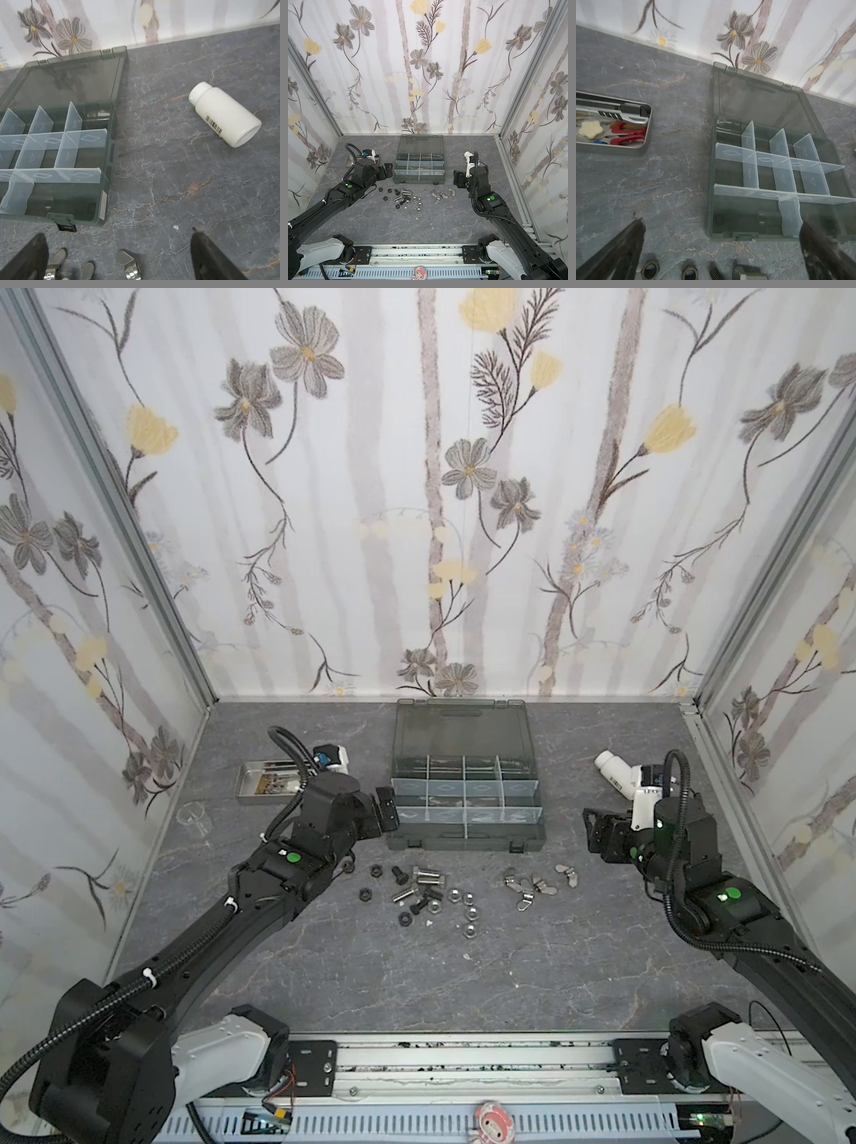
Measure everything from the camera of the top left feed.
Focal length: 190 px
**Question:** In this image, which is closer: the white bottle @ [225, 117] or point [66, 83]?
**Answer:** white bottle @ [225, 117]

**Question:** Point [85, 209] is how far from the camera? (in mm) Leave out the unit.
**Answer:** 289

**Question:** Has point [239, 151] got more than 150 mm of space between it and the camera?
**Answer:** yes

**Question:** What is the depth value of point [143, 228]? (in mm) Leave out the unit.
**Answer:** 270

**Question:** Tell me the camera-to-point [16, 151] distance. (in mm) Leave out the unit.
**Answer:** 369

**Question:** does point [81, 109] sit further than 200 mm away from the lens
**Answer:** yes

